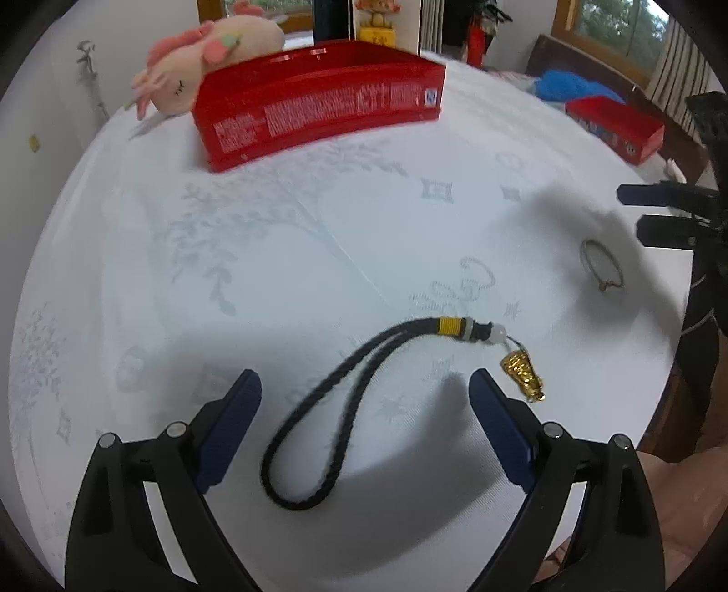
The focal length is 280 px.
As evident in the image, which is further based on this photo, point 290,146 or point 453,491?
point 290,146

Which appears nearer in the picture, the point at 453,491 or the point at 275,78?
the point at 453,491

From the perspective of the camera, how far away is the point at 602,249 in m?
0.164

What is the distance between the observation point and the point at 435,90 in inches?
8.70

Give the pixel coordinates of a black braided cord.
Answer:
(331, 410)

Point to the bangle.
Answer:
[601, 265]

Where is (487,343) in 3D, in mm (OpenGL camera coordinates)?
(62, -22, -130)

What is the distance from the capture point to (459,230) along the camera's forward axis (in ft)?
0.551

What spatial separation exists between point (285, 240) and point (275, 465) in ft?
0.414

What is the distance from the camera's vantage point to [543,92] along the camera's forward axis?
1.784 feet

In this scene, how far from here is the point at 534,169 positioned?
0.213m

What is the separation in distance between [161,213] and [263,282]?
0.462 ft

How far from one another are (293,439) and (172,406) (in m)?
0.070

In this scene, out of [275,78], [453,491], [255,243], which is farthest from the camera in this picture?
[275,78]

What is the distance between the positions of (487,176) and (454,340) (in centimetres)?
15.2

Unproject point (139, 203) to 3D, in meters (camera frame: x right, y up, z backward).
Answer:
(-0.227, 0.096, -0.200)

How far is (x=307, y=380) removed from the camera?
0.123 meters

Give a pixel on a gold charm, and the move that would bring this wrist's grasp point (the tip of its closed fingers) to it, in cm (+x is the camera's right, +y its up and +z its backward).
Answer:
(523, 376), offset (7.9, -0.3, 1.1)

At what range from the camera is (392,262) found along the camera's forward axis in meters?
0.155

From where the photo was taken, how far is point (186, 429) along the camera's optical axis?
66 millimetres
